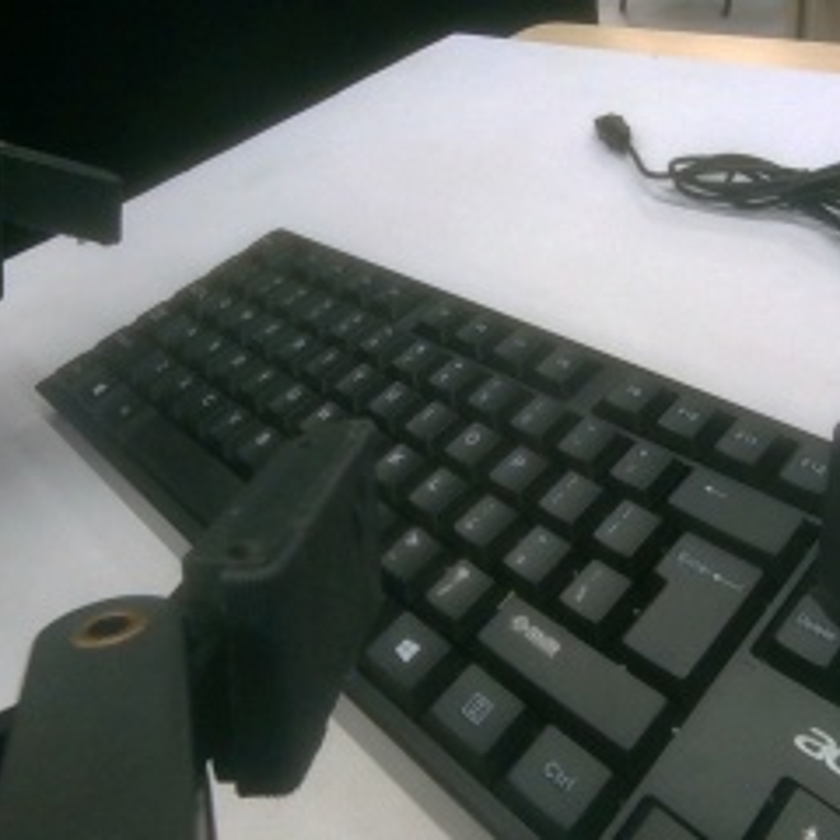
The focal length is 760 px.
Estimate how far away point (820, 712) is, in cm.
15.4
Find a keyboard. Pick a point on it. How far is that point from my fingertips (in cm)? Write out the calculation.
Where the fingertips would meet: pixel (591, 464), depth ≈ 11.2 cm
Keyboard: pixel (617, 677), depth ≈ 16.6 cm
Ahead = object depth − fingertip depth = 16.6 − 11.2 = 5.4 cm
Right of the fingertips ≈ 1.0 cm
Down from the fingertips ≈ 5.0 cm
Total distance = √(ahead² + right² + down²) = √(5.4² + 1.0² + 5.0²) = 7.4 cm
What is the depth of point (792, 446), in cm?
20.1
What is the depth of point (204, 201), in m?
0.45
